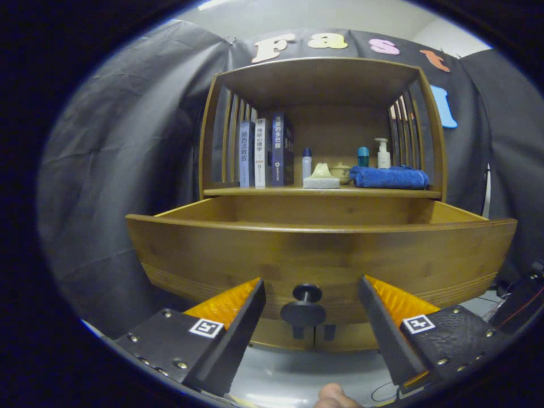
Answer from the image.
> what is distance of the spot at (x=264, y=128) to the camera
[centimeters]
57.0
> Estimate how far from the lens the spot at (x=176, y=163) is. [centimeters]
71.8
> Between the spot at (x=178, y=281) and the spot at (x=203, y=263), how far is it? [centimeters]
7.5
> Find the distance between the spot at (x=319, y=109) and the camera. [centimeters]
66.2
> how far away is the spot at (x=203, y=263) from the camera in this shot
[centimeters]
18.8
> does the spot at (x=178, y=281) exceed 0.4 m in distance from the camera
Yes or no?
no
